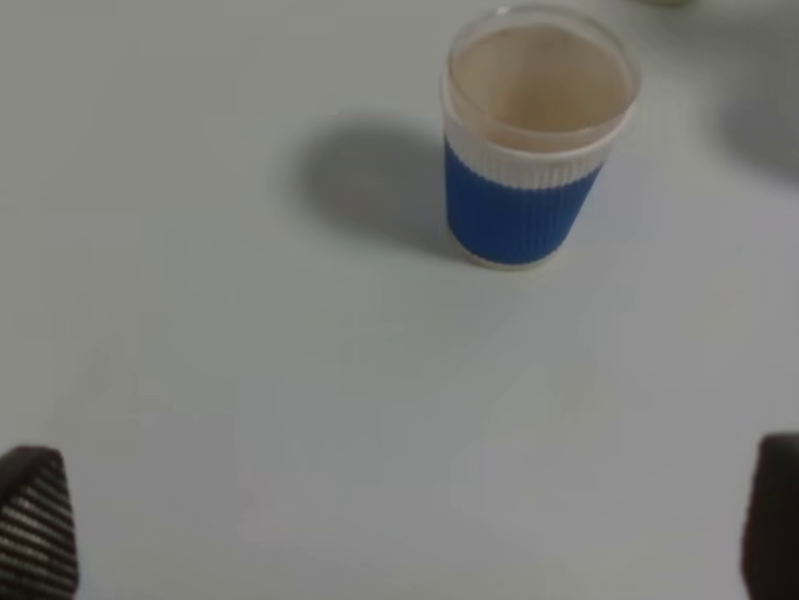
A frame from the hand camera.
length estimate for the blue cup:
7.0 centimetres
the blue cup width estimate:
4.4 centimetres
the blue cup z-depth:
23.0 centimetres
